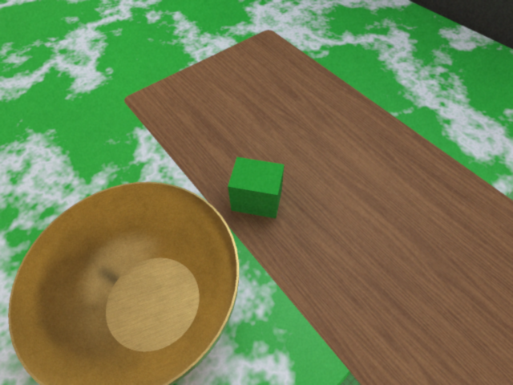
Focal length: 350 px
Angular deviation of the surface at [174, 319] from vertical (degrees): 90
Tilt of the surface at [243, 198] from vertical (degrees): 0
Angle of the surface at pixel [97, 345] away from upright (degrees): 45
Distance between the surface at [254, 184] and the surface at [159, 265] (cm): 12.7
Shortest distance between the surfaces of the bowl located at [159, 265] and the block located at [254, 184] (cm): 4.1
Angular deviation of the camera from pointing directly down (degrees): 33
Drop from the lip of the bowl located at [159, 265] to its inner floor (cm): 7.7
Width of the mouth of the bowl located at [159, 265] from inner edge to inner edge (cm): 17.1
